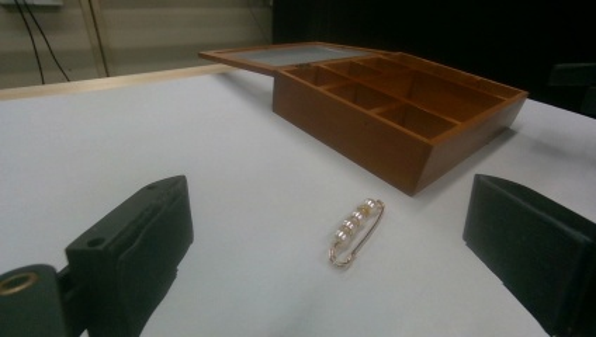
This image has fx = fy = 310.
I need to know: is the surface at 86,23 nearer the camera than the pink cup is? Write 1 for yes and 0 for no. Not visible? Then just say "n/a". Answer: n/a
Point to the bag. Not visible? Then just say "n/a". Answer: n/a
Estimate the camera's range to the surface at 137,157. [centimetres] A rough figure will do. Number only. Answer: 26
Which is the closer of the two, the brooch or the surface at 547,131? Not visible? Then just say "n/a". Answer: brooch
